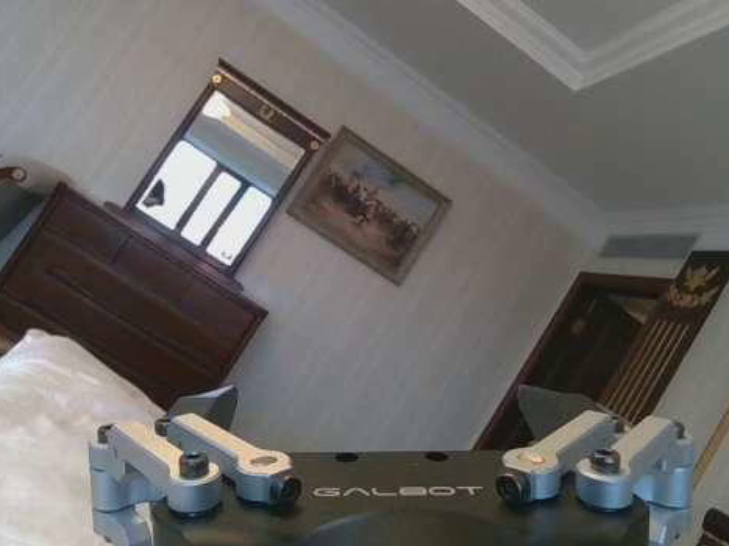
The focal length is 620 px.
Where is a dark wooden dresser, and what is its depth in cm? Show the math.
Pixel: (88, 276)
Endpoints: (22, 244), (229, 369)
Size in pixels = sqrt((229 - 22)^2 + (369 - 244)^2) = 242 px
Physical size ≈ 111.7 cm
Depth = focal length * physical size / size in pixels = 620 * 111.7 / 242 = 286.2 cm
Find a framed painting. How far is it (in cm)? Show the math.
Pixel: (362, 202)
Endpoints: (315, 170), (427, 242)
Size in pixels = sqrt((427 - 315)^2 + (242 - 170)^2) = 133 px
Physical size ≈ 77.7 cm
Depth = focal length * physical size / size in pixels = 620 * 77.7 / 133 = 362.2 cm
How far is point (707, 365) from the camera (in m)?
2.519
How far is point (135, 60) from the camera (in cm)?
330.3
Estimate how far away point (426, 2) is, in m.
2.816
